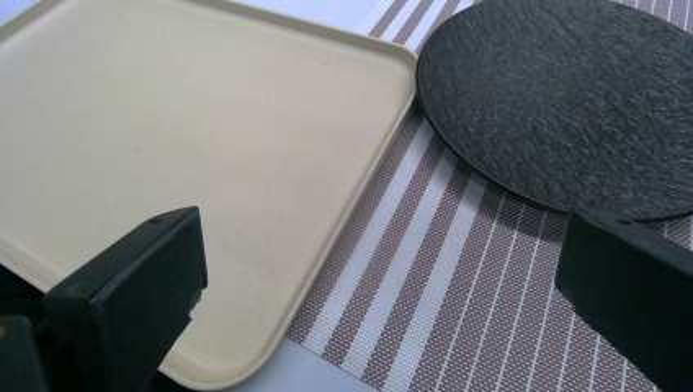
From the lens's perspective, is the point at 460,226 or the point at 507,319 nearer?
the point at 507,319

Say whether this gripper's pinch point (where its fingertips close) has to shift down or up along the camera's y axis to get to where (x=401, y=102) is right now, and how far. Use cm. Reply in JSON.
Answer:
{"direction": "up", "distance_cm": 7.7}

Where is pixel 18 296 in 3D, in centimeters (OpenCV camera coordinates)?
(-18.8, 5.8, 20.3)

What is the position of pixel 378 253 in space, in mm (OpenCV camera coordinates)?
(19, 35, 211)

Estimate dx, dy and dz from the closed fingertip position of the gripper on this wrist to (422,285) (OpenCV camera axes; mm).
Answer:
(34, 44, 88)

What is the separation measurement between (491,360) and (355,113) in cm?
18.1

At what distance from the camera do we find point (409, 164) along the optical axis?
24.2 centimetres

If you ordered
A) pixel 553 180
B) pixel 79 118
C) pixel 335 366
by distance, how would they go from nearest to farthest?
1. pixel 335 366
2. pixel 553 180
3. pixel 79 118

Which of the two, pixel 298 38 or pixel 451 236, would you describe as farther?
pixel 298 38

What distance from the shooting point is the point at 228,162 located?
0.25 meters

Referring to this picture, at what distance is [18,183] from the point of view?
0.817ft

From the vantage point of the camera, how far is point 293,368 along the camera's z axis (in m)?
0.18

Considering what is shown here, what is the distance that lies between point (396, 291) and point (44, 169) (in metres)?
0.26

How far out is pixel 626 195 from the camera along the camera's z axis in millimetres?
209

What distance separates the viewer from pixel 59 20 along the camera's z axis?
34.5 centimetres

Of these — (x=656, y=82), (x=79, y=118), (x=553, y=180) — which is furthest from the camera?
(x=79, y=118)

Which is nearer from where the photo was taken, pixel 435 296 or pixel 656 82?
pixel 435 296

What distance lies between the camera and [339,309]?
0.643 feet

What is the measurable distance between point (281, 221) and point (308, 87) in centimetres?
11.7

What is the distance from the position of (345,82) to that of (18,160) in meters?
0.25

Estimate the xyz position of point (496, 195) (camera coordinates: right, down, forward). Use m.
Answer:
(0.096, 0.000, 0.227)

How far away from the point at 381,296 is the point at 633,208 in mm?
153

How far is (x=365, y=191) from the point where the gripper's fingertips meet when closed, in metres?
0.12

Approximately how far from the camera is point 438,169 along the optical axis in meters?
0.24

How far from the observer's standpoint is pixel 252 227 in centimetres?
22.4

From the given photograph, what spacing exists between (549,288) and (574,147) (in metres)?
0.10

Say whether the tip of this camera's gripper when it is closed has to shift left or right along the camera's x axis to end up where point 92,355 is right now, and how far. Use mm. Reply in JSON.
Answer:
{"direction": "left", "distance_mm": 49}
